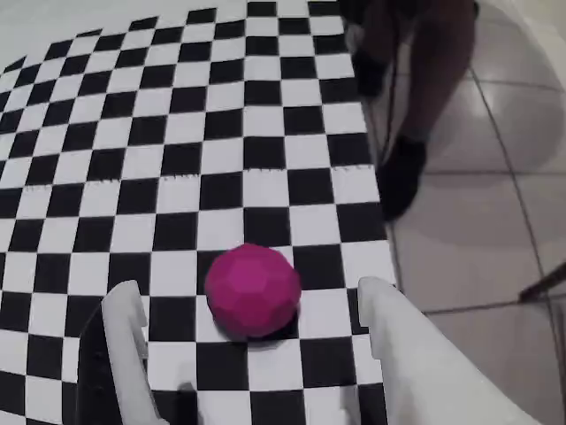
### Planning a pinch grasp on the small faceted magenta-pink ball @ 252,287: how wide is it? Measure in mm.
32 mm.

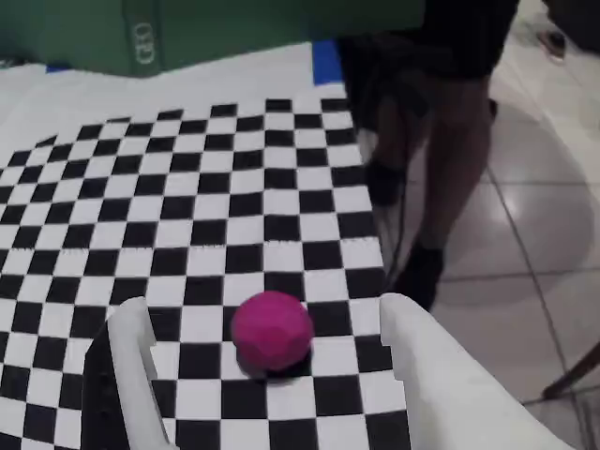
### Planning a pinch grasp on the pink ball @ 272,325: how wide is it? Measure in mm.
32 mm.

